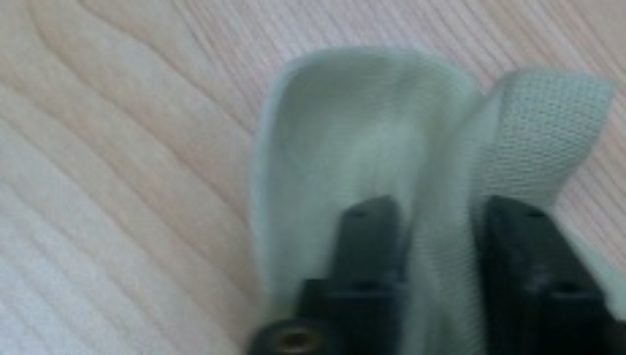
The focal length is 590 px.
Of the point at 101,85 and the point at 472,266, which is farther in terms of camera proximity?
the point at 101,85

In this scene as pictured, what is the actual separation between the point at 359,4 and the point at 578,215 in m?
0.067

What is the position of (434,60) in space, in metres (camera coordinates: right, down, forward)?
(0.022, -0.021, 0.107)

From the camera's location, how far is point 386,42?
0.435 ft

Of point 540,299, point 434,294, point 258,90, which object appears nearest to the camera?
point 540,299

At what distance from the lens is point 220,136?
122mm

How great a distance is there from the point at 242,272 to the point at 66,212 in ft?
0.115

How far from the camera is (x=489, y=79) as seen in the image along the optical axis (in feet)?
0.427

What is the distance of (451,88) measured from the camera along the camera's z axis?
0.106 meters

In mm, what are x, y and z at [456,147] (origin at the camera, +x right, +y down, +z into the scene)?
(25, -5, 99)

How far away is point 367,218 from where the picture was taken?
3.60 inches

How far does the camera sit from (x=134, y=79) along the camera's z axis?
126mm

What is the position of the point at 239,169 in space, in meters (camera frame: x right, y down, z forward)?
(-0.013, -0.001, 0.113)

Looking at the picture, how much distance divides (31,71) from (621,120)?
0.413 ft

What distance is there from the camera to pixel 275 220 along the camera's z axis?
99mm

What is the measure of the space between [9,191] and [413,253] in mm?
76

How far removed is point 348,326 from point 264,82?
6.8 cm

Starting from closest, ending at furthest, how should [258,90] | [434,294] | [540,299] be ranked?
[540,299]
[434,294]
[258,90]

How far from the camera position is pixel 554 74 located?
0.097m

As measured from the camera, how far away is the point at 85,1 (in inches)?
5.24

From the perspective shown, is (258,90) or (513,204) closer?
(513,204)

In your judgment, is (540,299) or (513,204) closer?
(540,299)
